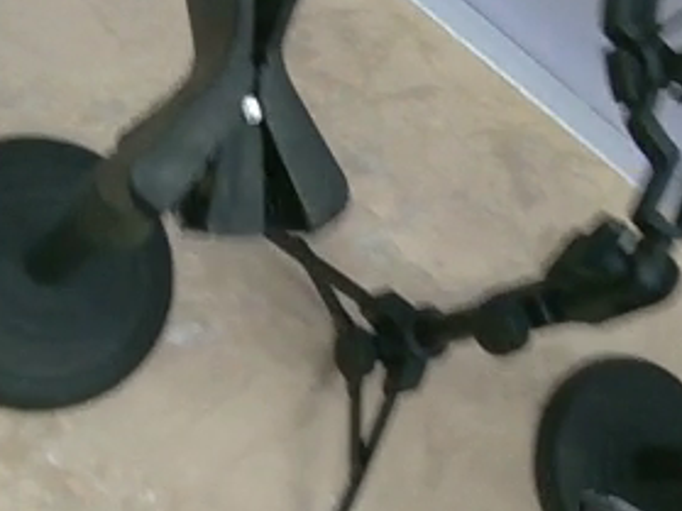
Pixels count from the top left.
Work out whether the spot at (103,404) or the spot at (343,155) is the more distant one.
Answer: spot at (343,155)
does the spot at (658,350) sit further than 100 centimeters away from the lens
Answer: no
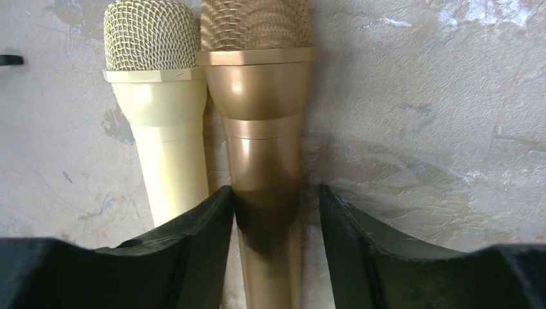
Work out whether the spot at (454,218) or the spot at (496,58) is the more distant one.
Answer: spot at (454,218)
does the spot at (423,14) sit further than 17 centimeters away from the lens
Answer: no
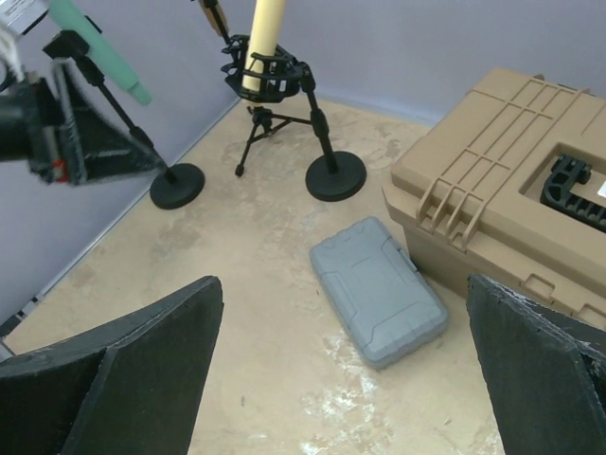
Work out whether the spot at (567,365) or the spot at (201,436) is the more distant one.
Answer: spot at (201,436)
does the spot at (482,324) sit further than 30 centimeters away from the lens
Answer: no
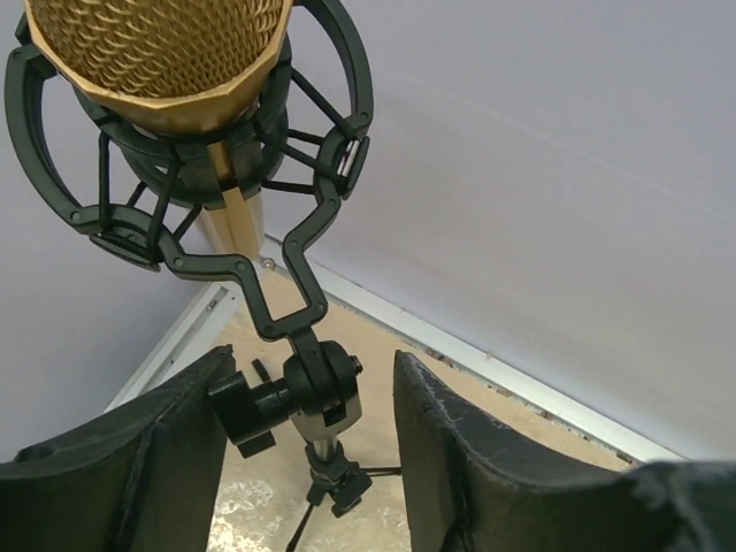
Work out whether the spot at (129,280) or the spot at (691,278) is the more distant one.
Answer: spot at (129,280)
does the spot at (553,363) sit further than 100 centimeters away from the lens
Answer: no
